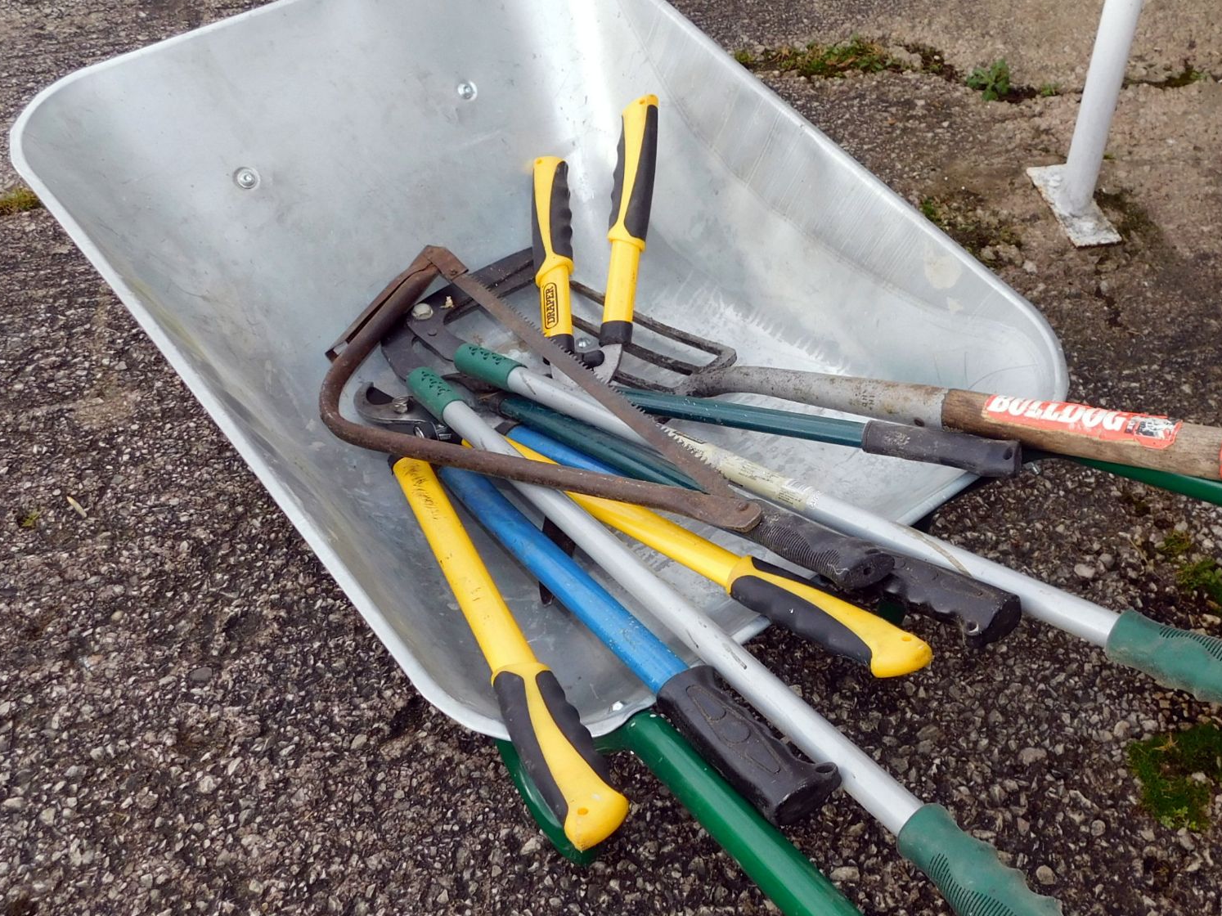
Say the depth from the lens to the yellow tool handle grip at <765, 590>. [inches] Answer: 30.4
